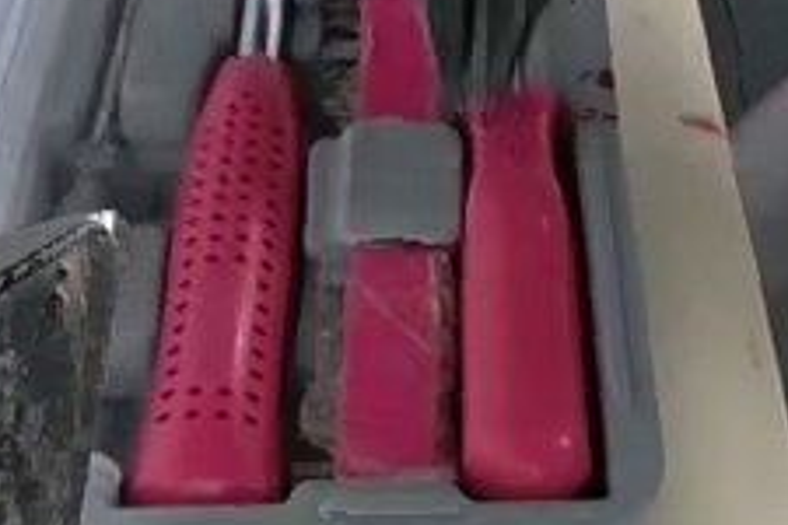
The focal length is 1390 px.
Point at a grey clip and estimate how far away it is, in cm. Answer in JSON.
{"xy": [386, 187], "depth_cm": 24.7}
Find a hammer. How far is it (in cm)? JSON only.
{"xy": [232, 218], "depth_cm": 24.2}
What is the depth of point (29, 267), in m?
0.09
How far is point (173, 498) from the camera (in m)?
0.21
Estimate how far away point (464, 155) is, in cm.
25.7
